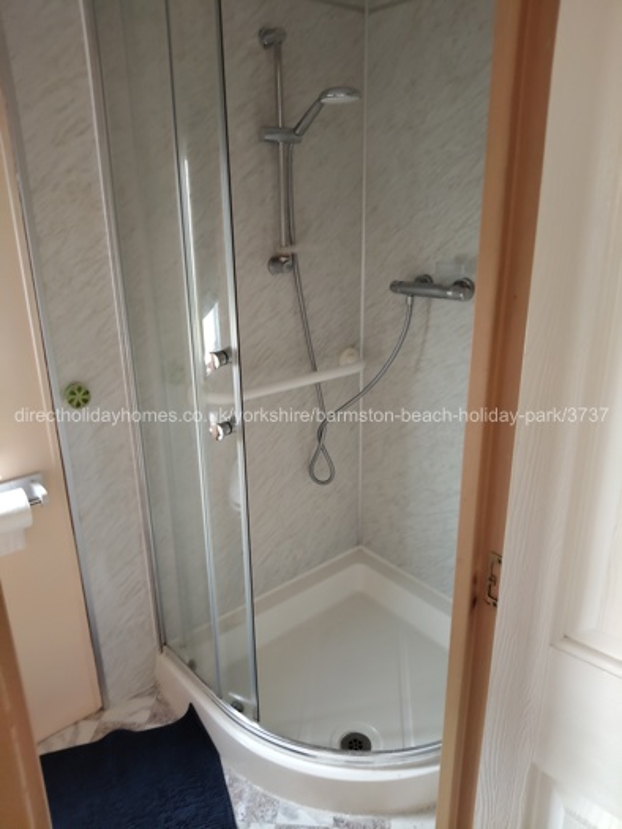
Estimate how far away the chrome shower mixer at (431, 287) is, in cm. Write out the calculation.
Edge pixels: (389, 285), (475, 289)
Physical span ≈ 25.8 cm
Span in pixels = √((475 − 389)² + (289 − 285)²) = 86 px
Focal length ≈ 600 px
Depth = focal length × physical span ÷ span in pixels = 600 × 25.8 ÷ 86 = 180.0 cm
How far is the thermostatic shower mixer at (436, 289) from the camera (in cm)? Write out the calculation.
Edge pixels: (389, 285), (475, 290)
Physical span ≈ 25.8 cm
Span in pixels = √((475 − 389)² + (290 − 285)²) = 86 px
Depth = focal length × physical span ÷ span in pixels = 600 × 25.8 ÷ 86 = 180.0 cm
